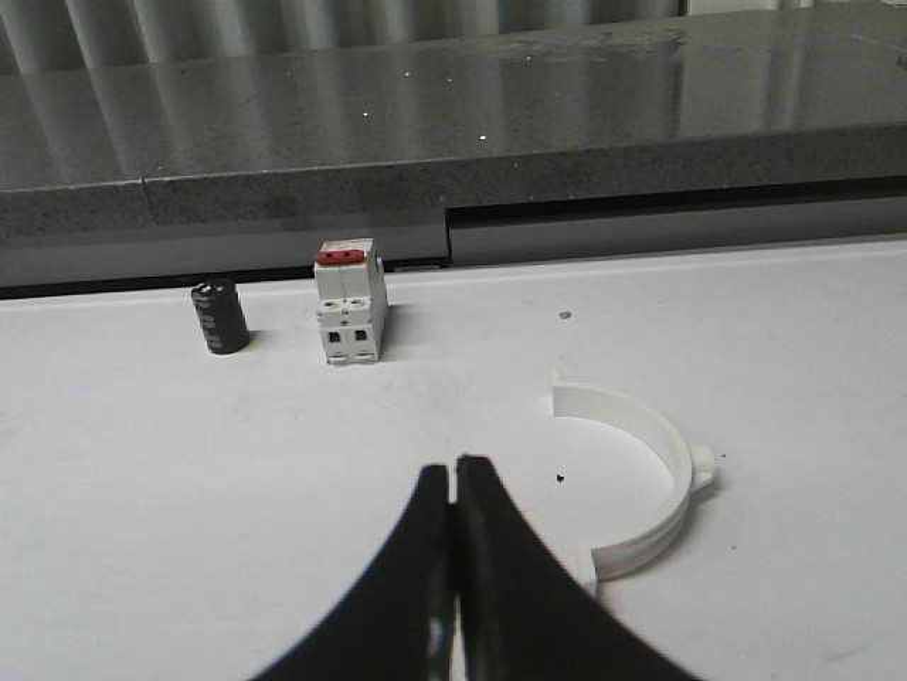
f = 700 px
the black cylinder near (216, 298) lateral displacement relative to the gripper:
16.4 cm to the left
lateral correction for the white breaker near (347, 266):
left
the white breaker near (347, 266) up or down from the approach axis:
down
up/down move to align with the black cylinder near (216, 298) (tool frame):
8.0 cm down
